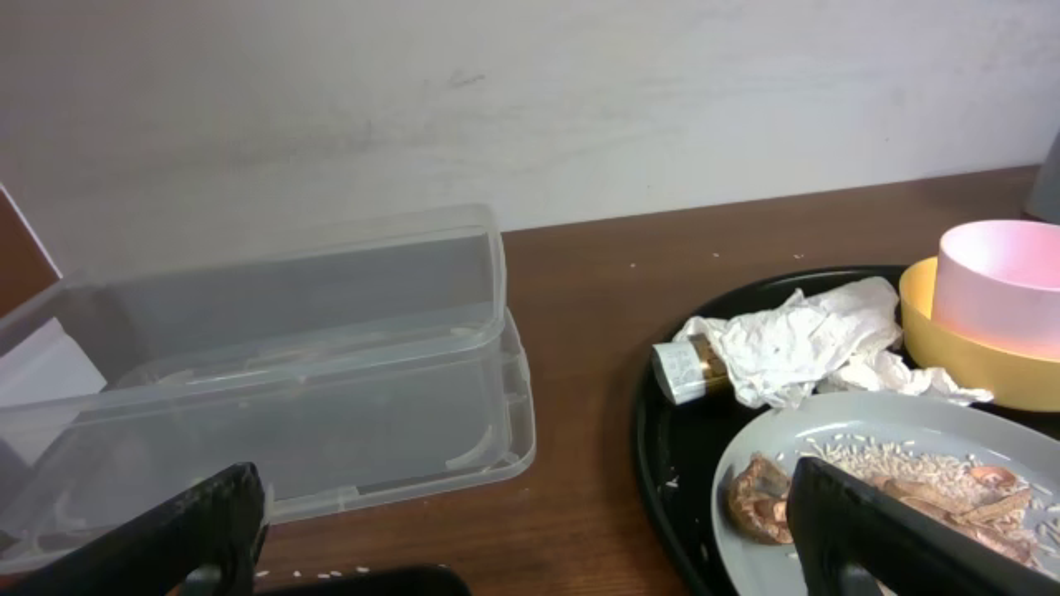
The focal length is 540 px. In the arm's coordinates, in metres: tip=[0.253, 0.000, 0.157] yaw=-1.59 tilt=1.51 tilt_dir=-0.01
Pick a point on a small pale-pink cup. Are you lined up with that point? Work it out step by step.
Small pale-pink cup: at (996, 305)
Spot straight below the gripper: below the image
Error right in the image ≈ 0.236 m
Error up in the image ≈ 0.178 m
Image right, in the arm's axes = (cos(yaw), sin(yaw)) = (cos(-1.59), sin(-1.59)) = (-0.019, -1.000)
Image up, in the arm's axes = (-sin(yaw), cos(yaw)) = (1.000, -0.019)
Move = error right · image right + error up · image up = 0.236 · (-0.019, -1.000) + 0.178 · (1.000, -0.019) = (0.174, -0.239) m
Goal = tip + move = (0.253, 0.000) + (0.174, -0.239) = (0.427, -0.239) m
Length of the move = √(0.174² + (-0.239)²) = 0.296 m
Lined up (within 0.02 m)? 0.296 ≥ 0.02, so no
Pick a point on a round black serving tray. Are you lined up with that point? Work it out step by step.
Round black serving tray: at (683, 436)
Spot straight below the gripper: below the image
Error right in the image ≈ 0.073 m
Error up in the image ≈ 0.174 m
Image right, in the arm's axes = (cos(yaw), sin(yaw)) = (cos(-1.59), sin(-1.59)) = (-0.019, -1.000)
Image up, in the arm's axes = (-sin(yaw), cos(yaw)) = (1.000, -0.019)
Move = error right · image right + error up · image up = 0.073 · (-0.019, -1.000) + 0.174 · (1.000, -0.019) = (0.173, -0.076) m
Goal = tip + move = (0.253, 0.000) + (0.173, -0.076) = (0.426, -0.076) m
Length of the move = √(0.173² + (-0.076)²) = 0.189 m
Lined up (within 0.02 m)? 0.189 ≥ 0.02, so no
